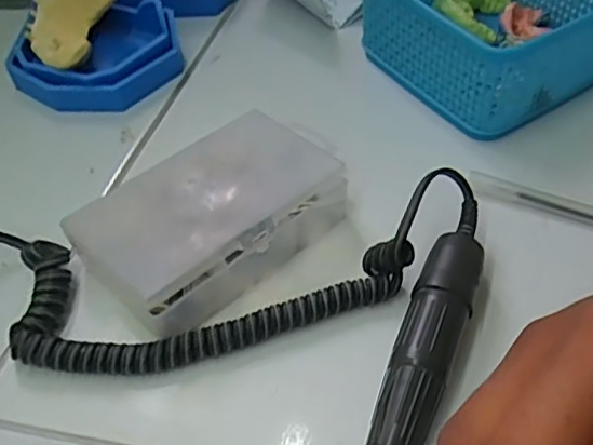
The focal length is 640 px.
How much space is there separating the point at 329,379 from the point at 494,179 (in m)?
0.149

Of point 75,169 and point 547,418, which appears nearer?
point 547,418

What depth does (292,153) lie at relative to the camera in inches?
12.98

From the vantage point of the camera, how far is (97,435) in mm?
277

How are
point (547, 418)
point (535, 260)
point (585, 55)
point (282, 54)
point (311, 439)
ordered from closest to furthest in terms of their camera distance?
point (547, 418) → point (311, 439) → point (535, 260) → point (585, 55) → point (282, 54)

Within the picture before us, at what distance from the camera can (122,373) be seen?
0.289 m

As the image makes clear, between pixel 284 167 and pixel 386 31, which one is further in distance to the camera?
pixel 386 31

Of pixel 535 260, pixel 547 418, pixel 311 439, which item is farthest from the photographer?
pixel 535 260

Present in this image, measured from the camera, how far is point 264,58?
450 millimetres

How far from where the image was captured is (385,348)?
0.290 metres

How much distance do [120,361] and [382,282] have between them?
0.394 feet

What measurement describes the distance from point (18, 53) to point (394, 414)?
315mm

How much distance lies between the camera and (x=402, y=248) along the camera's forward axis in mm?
291

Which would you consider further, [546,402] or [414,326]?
[414,326]

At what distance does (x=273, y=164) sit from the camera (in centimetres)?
32.5

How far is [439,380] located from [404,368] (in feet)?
0.049

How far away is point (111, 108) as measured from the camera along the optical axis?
1.355ft

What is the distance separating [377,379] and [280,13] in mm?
295

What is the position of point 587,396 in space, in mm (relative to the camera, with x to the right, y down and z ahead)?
(68, 41, 140)

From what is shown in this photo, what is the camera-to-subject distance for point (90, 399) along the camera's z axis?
286mm

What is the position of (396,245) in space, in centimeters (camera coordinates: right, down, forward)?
(4.6, 1.1, 28.7)

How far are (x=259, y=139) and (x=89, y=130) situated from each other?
0.119 m

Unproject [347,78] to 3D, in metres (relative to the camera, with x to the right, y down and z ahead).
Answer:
(0.035, -0.094, 0.428)
